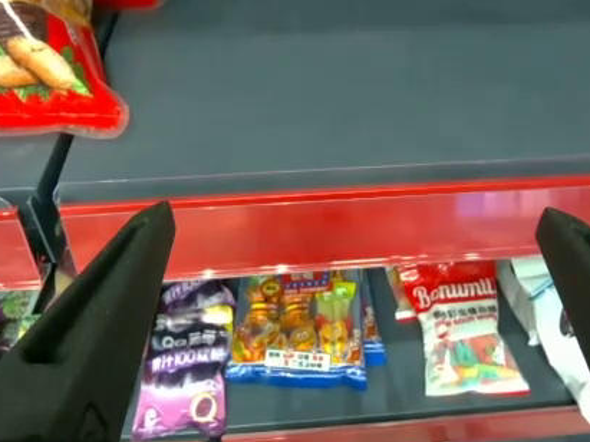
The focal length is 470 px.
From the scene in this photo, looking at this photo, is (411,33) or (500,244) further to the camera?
(411,33)

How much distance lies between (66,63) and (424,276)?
1.514 ft

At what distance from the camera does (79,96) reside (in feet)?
0.736

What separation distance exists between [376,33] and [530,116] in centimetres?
10.1

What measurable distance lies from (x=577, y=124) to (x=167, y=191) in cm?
18.8

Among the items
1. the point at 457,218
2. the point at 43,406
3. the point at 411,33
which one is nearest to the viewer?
the point at 43,406

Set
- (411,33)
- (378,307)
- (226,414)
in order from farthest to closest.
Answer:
(378,307) → (226,414) → (411,33)

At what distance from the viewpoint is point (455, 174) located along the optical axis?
0.200 metres

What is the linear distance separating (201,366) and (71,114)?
1.260 feet

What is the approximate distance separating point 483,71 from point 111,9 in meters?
0.224

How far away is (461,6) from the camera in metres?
0.287

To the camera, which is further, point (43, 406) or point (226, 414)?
point (226, 414)

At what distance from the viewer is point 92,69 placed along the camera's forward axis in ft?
0.756

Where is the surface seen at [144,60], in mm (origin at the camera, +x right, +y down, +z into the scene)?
(-81, -86, 262)

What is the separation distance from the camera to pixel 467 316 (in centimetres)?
53.9

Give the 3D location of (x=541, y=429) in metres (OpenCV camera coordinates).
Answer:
(0.275, 0.233, 0.498)

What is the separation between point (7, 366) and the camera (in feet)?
0.256

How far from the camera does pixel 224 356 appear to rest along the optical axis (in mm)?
547

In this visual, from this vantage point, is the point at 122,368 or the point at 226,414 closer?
the point at 122,368

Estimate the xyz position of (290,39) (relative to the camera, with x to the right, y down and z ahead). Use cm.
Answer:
(-0.2, -10.2, 26.9)

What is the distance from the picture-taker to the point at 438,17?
27.9cm

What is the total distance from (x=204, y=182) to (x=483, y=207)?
11.8cm

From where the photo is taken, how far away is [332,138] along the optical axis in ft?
0.699
